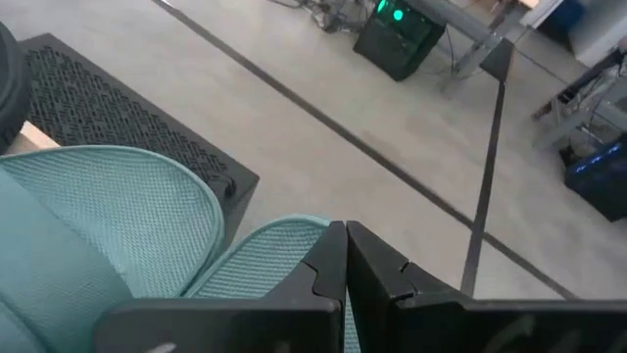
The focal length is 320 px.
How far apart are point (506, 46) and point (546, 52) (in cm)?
90.2

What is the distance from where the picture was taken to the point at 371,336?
74 mm

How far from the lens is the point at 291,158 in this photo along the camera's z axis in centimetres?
159.8

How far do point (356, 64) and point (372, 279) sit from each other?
2.48 metres

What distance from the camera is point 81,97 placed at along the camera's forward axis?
0.70 m

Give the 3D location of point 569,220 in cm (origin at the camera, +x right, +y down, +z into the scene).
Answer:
(184.4, 30.0, 227.5)

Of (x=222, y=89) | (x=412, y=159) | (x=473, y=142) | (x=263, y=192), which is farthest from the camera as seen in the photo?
(x=473, y=142)

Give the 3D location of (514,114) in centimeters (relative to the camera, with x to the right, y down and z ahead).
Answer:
(191.0, -61.0, 300.7)

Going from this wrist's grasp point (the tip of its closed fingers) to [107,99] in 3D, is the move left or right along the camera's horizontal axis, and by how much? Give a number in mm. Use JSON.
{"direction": "left", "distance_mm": 481}

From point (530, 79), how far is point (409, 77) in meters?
2.18

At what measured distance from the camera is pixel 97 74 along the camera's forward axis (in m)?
0.74

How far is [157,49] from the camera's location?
1.66 m

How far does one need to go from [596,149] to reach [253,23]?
2.85 meters

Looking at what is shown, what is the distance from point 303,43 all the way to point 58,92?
180.9 cm

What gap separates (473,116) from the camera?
8.660ft

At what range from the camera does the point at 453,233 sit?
1.73 metres

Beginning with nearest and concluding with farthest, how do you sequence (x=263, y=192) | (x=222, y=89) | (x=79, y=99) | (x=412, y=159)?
(x=79, y=99), (x=263, y=192), (x=222, y=89), (x=412, y=159)

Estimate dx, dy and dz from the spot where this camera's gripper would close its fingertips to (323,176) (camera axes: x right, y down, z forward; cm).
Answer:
(3.9, -2.6, 150.0)

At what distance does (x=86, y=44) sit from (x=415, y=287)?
1.93 m

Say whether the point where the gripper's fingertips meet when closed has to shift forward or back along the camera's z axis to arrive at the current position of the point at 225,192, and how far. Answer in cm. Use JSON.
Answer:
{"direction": "forward", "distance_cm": 58.5}

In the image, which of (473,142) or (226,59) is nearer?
(226,59)

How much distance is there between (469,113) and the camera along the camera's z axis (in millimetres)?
2639

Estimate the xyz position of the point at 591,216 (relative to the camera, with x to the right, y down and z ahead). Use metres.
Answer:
(2.145, 0.292, 2.440)

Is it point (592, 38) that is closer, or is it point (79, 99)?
point (79, 99)

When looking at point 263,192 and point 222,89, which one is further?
point 222,89

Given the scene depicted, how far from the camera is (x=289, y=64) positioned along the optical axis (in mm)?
2039

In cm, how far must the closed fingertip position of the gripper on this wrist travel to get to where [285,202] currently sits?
133.4
